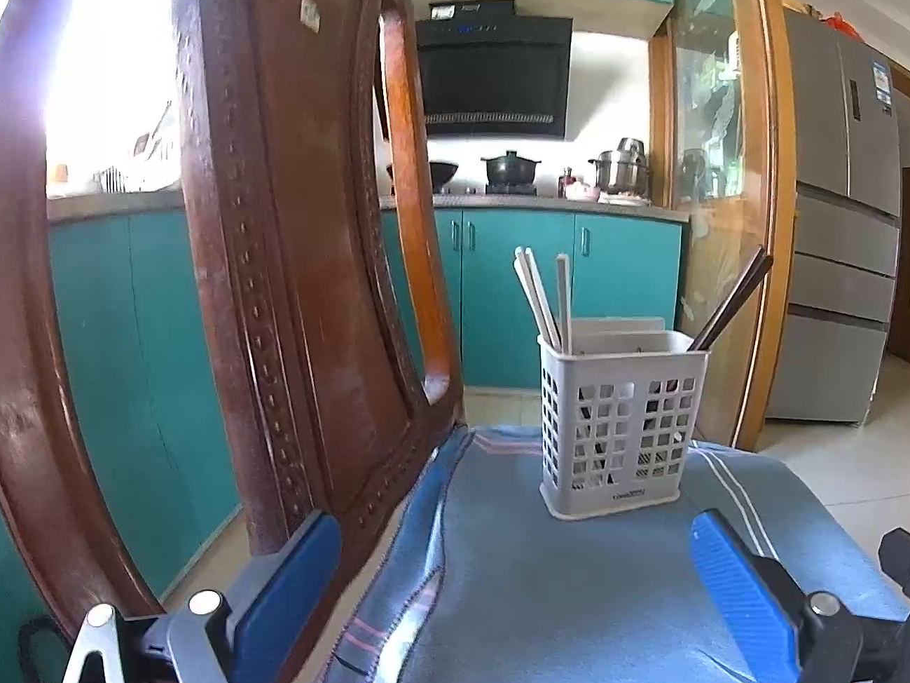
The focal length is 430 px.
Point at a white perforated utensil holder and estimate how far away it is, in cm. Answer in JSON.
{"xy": [623, 401], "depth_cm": 34.1}
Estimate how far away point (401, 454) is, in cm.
31.0
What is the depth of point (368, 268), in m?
0.283
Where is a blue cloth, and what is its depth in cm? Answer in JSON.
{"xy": [533, 679], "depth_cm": 21.7}
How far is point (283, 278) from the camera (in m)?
0.188
